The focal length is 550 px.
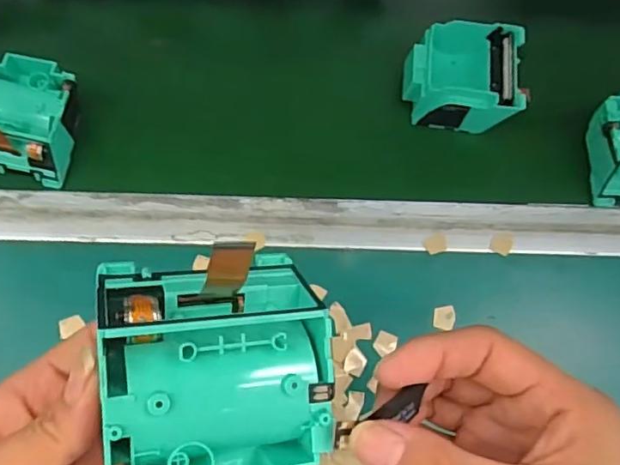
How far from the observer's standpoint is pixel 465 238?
1.311 feet

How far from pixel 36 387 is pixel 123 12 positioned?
349 millimetres

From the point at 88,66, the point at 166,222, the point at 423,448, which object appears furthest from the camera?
the point at 88,66

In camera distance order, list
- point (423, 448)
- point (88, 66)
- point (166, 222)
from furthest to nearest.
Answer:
point (88, 66), point (166, 222), point (423, 448)

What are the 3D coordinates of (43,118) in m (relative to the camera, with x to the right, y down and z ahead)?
(-0.183, -0.078, 0.377)

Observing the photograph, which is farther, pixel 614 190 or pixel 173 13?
pixel 173 13

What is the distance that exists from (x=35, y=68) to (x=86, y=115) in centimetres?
6.2

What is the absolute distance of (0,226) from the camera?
0.38 meters

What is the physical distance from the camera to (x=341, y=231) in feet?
1.29

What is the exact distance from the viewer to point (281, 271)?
20.7 cm

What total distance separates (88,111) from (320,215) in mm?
212

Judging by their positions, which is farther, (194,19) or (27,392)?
(194,19)

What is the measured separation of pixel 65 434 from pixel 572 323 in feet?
1.16

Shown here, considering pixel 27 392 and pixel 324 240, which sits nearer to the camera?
pixel 27 392

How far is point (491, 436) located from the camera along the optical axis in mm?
203

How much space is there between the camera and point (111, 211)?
383 mm

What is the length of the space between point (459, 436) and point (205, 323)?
0.11m

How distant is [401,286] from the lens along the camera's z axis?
38.6cm

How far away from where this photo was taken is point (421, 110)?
1.380 ft

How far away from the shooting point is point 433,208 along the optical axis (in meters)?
0.41

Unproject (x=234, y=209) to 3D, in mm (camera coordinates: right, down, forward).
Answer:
(-54, -16, 395)

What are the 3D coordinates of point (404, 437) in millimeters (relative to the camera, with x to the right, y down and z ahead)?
(30, 66, 175)

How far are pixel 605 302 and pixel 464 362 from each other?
0.26m
